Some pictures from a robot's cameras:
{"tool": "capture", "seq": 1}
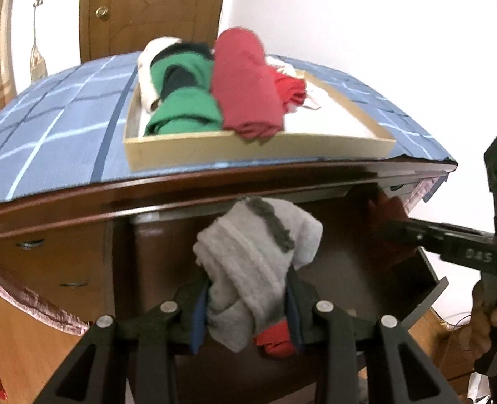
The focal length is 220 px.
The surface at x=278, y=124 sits 163 millimetres from the camera.
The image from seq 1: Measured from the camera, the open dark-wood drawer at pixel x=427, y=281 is 246 millimetres away.
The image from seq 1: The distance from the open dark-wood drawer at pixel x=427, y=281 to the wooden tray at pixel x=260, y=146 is 334 millimetres.
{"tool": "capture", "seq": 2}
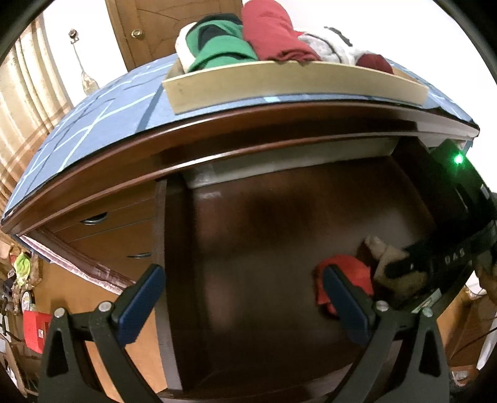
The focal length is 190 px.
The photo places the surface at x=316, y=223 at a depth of 236 millimetres.
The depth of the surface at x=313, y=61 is 104 millimetres.
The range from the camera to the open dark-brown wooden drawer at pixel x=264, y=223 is 242 millimetres.
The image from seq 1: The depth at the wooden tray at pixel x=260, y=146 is 182 millimetres.
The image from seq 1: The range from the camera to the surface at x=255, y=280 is 88 millimetres.
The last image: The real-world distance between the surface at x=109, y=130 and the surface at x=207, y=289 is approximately 204 millimetres.
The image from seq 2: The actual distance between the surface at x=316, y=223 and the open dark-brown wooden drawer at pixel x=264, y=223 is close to 69 millimetres.
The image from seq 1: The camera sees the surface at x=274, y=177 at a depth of 213 millimetres.
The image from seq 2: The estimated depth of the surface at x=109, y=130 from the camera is 142 millimetres.
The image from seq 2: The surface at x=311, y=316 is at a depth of 174 millimetres.
